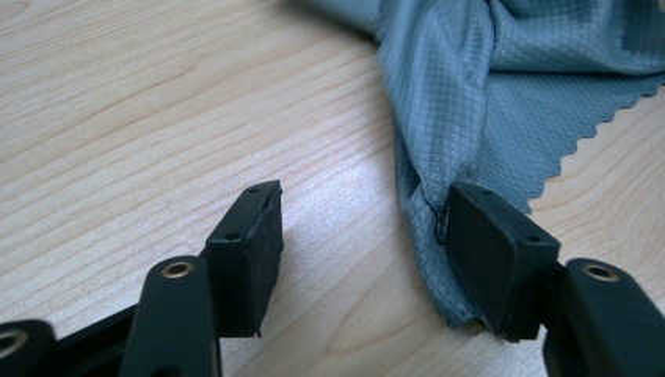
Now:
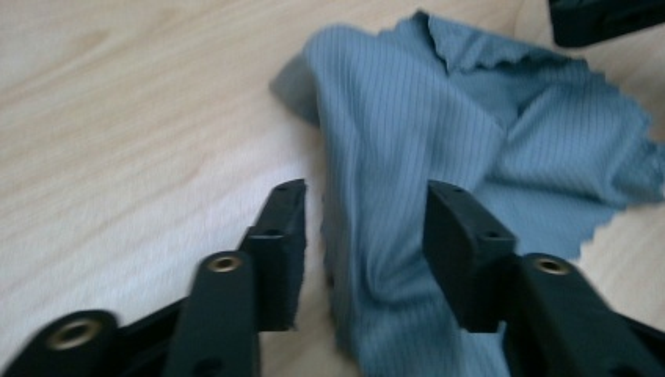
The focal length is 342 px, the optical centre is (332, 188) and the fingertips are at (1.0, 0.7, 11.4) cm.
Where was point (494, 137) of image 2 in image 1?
[490, 16]
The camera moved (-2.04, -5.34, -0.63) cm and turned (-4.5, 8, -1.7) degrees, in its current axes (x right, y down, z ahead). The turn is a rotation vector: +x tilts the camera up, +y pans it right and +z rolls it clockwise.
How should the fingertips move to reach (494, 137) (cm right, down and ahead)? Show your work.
In image 1: (490, 16)
Lens distortion: small
Without the rotation = (490, 16) rotated by (4.5, -8, 1.7) degrees = (446, -4)
Shift in y = -4 − 137 = -141 px
Pixels from centre = -4 − 188 = -192 px
Depth = (focal length × move down − pixels from centre × move ahead) ÷ shift = (342 × (-5.34) − (-192) × (-0.63)) ÷ (-141) = (-1826.28 − 120.96) ÷ (-141) = -1947.24 ÷ (-141) = 13.8 cm
Right of the camera = (x − centre x) × depth ÷ focal length = (494 − 332) × 13.8 ÷ 342 = 6.5 cm
Down from the camera = (y − centre y) × depth ÷ focal length = (137 − 188) × 13.8 ÷ 342 = -2.1 cm
From the fingertips = (right, down, depth) − fingertips = (6.5, -2.1, 13.8) − (1.0, 0.7, 11.4) = (5.5, -2.8, 2.4) cm
If I closed now, would that point be between the fingertips? no
